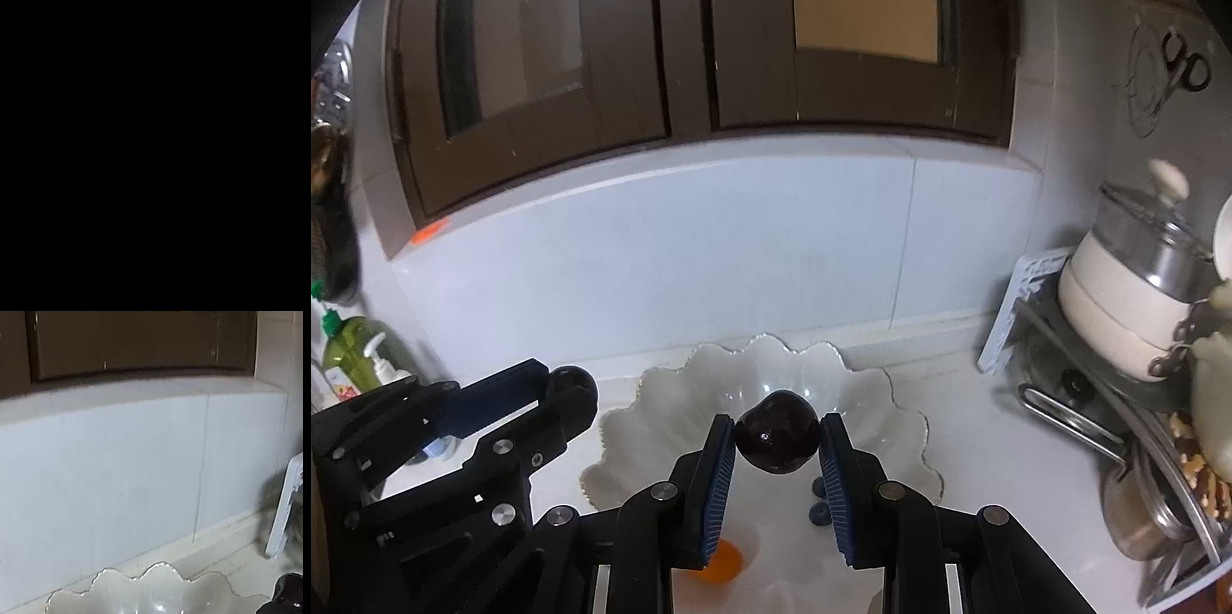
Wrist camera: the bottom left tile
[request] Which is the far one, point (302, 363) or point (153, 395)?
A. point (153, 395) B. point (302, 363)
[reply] B
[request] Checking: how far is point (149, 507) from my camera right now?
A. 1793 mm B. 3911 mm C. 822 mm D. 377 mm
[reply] D
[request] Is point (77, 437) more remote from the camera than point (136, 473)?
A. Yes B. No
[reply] B
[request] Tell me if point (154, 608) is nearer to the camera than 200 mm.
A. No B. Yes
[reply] A
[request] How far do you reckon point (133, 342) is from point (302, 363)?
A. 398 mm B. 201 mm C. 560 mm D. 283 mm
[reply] D
